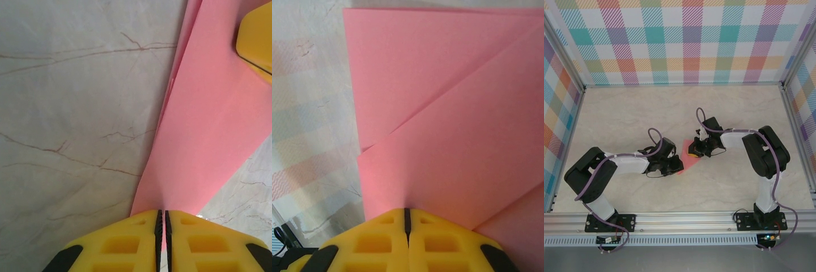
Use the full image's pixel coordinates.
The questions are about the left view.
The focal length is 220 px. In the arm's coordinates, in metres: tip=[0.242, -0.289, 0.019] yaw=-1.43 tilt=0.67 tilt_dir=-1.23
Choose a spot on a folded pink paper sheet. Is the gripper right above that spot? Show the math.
Folded pink paper sheet: at (209, 141)
Where the gripper would land: (157, 216)
Gap right in the picture ~ 0.028 m
Gap up in the picture ~ 0.029 m
Picture right, in the arm's axes = (cos(yaw), sin(yaw)) = (cos(-1.43), sin(-1.43)) = (0.140, -0.990)
Picture up, in the arm's axes = (-sin(yaw), cos(yaw)) = (0.990, 0.140)
Move = gap right * picture right + gap up * picture up = 0.028 * (0.140, -0.990) + 0.029 * (0.990, 0.140) = (0.033, -0.024) m
Target = tip + move = (0.242, -0.289) + (0.033, -0.024) = (0.275, -0.313) m
Length of the move = sqrt(0.033**2 + (-0.024)**2) = 0.041 m
Lined up (within 0.02 m)? 0.041 >= 0.02, so no
